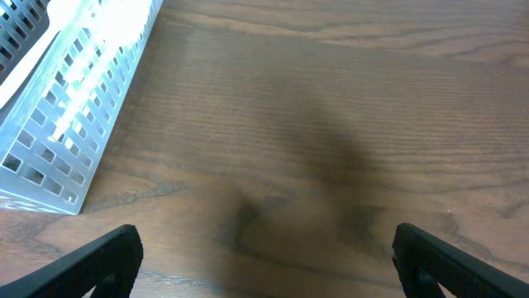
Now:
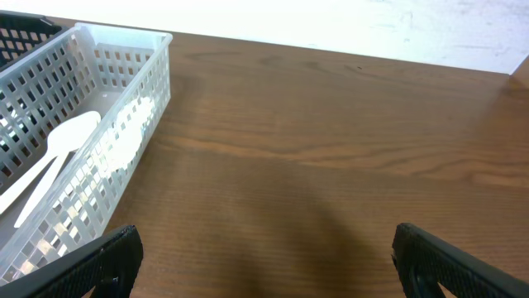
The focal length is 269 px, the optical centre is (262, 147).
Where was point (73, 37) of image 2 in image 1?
out of view
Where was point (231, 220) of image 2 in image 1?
[248, 96]
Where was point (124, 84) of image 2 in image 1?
out of view
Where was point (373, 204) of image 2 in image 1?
[396, 84]
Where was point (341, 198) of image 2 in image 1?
[363, 77]
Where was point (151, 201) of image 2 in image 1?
[166, 77]
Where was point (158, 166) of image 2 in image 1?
[169, 43]
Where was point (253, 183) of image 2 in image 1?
[270, 61]
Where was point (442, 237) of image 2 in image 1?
[464, 117]
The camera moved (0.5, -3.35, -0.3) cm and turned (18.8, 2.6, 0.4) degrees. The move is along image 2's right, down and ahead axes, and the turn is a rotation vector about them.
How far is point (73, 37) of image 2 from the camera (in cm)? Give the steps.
In image 1: out of view, so can't triangulate
Estimated depth ~ 31.5 cm
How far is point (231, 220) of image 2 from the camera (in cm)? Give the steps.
In image 1: (248, 96)
Lens distortion: small
With the camera's turn undone = (248, 96) rotated by (-18.8, -2.6, -0.4) degrees = (236, 185)
Disparity in y = 185 - 220 = -35 px
Pixels from centre = 185 - 147 = 38 px
Depth = (focal length * move down - pixels from centre * move ahead) / disparity = (269 * (-3.35) - 38 * (-0.3)) / (-35) = (-901.15 - (-11.4)) / (-35) = -889.75 / (-35) = 25.4 cm
